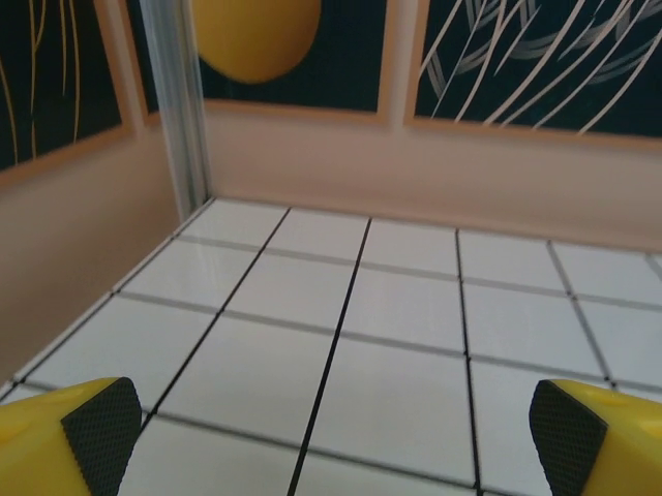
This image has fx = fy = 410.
How much distance separates the camera from the point at (57, 60)?
[A] 0.164 metres [B] 0.341 metres
B
What's the spatial distance between the point at (149, 303) and the point at (154, 217)?
[A] 0.333 metres [B] 0.469 metres [C] 0.237 metres [D] 0.168 metres
D
Work out how much farther the point at (340, 51) lies from the camera than the point at (34, 339) does.
[A] 0.121 metres [B] 0.177 metres
A
I want to know how far the point at (536, 475) is from the point at (371, 91).
[A] 0.386 metres [B] 0.099 metres [C] 0.195 metres
A
Compute the norm of the vector from the point at (34, 339) to the point at (340, 51).
[A] 0.846 metres [B] 0.397 metres
B
